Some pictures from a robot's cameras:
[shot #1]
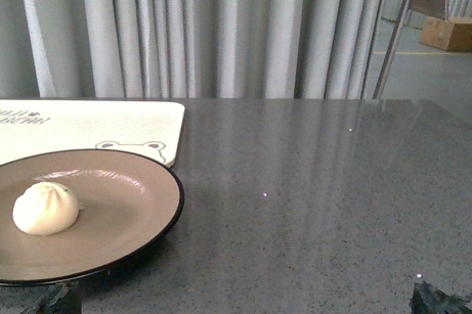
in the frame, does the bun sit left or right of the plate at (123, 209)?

left

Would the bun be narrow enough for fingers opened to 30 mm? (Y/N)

N

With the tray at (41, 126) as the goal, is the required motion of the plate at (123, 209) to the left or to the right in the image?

left

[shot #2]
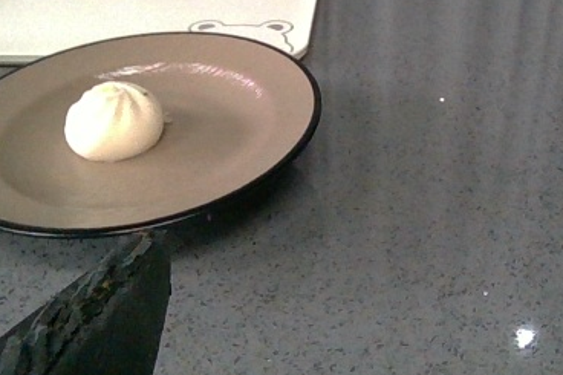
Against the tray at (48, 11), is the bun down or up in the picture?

down

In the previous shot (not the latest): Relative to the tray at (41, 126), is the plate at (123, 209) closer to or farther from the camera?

closer

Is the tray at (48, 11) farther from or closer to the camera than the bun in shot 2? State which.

farther

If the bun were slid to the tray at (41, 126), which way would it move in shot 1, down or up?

up

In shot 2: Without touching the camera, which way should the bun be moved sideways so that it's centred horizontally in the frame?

right

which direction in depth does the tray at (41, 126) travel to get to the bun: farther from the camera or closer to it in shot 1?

closer

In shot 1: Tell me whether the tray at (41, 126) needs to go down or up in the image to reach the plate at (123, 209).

down

